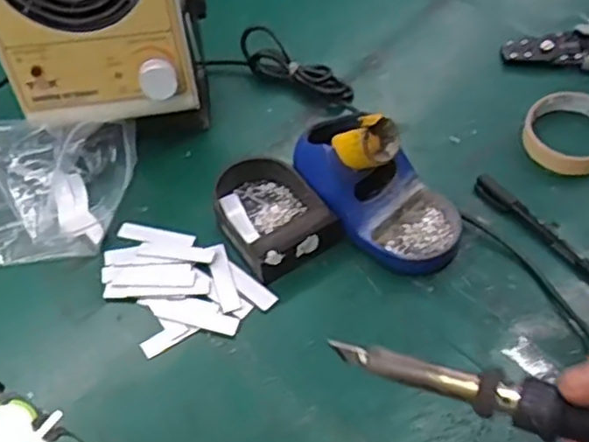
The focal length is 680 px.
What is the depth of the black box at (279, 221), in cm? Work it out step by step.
Opposite edges: (231, 165), (306, 260)
Real size ≈ 9.9 cm
Size in pixels = √((306 - 231)² + (260 - 165)²) = 121 px
Distance from the camera = focal length × real size / size in pixels = 680 × 9.9 / 121 = 55.6 cm
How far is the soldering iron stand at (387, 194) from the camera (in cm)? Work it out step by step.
Opposite edges: (324, 120), (443, 269)
Real size ≈ 15.0 cm
Size in pixels = √((443 - 324)² + (269 - 120)²) = 191 px
Distance from the camera = focal length × real size / size in pixels = 680 × 15.0 / 191 = 53.4 cm
